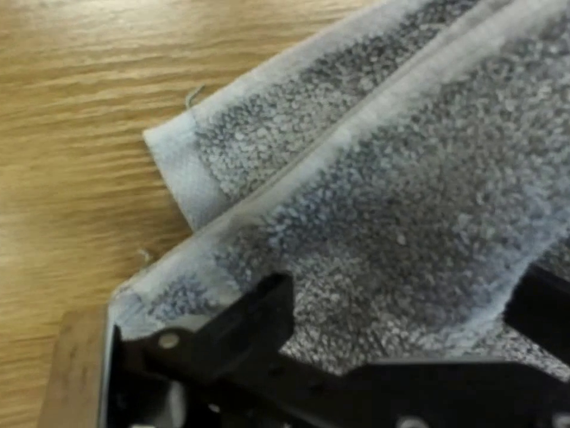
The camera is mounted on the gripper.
### Compute the norm of the vector from the surface at column 76, row 291 to the surface at column 361, row 20. No need to be exact. Use a full sentence.
The surface at column 361, row 20 lies at a distance from the surface at column 76, row 291 of about 6 inches.

### What's the depth of the towel near column 445, row 197 in this frame? No need to be exact. Use a full sentence.
The estimated depth of the towel near column 445, row 197 from the camera is 6 inches.

### Calculate the distance from the surface at column 361, row 235 to the surface at column 174, row 361. No need to be exact. Use a full sentence.
A straight line from the surface at column 361, row 235 to the surface at column 174, row 361 would be 3 inches long.

### how far between the surface at column 90, row 64 and the towel near column 445, row 197
No need to be exact. Use a full sentence.
The distance from the surface at column 90, row 64 to the towel near column 445, row 197 is 5 inches.

### Would the surface at column 269, row 36 be more than 2.7 inches from the camera in this shot? Yes or no?
Yes.

